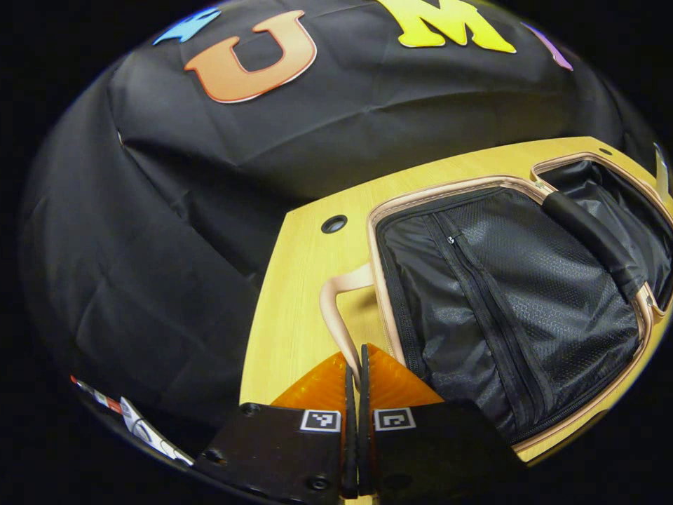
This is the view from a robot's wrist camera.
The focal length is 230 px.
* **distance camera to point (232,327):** 58.2 centimeters
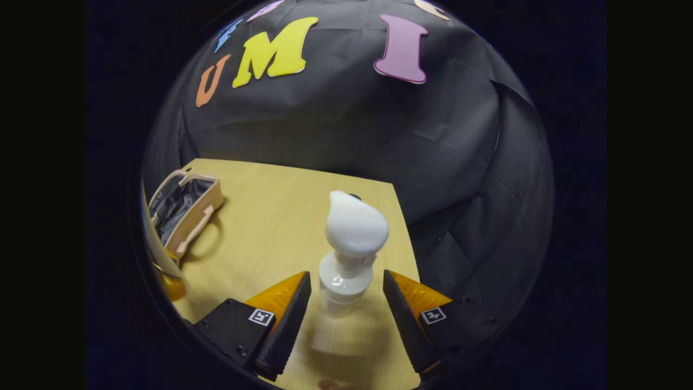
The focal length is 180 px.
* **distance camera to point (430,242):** 75.8 centimeters
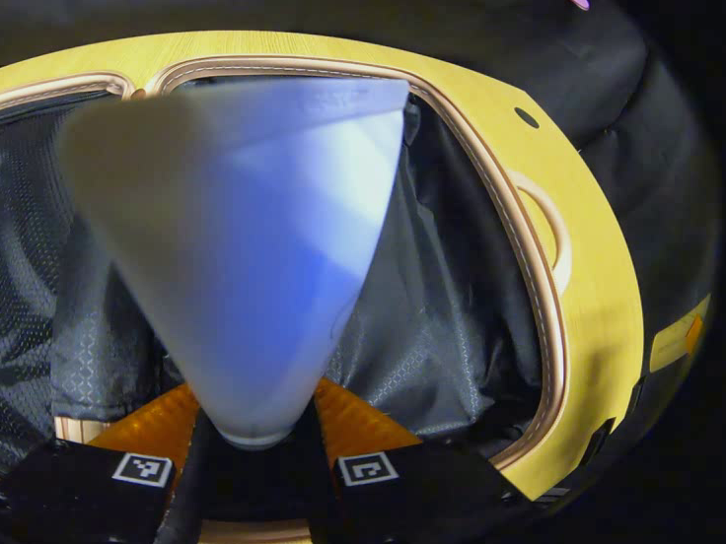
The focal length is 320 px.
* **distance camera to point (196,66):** 15.1 centimeters
